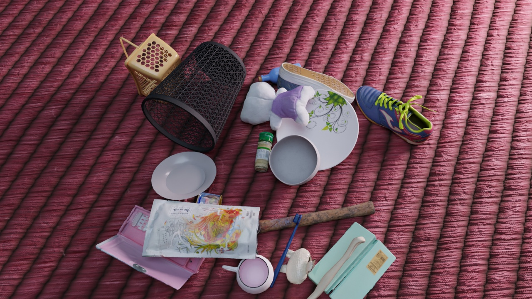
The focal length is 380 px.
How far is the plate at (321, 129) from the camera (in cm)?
106.6
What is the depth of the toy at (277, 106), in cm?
106.1
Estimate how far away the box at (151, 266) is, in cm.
94.7
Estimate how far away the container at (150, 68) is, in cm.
110.2
